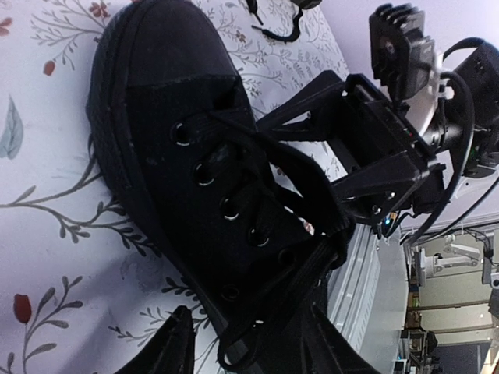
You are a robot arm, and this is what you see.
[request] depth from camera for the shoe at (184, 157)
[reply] In this image, the depth of the shoe at (184, 157) is roughly 0.091m.
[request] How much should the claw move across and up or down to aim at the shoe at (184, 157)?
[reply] The in-plane displacement between the gripper axis and the shoe at (184, 157) amounts to 0.022m left and 0.056m up.
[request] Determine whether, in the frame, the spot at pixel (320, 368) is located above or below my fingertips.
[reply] The spot at pixel (320, 368) appears below the fingertips in the frame.
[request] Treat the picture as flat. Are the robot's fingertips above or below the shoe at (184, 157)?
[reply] In the picture, the robot's fingertips are below the shoe at (184, 157).
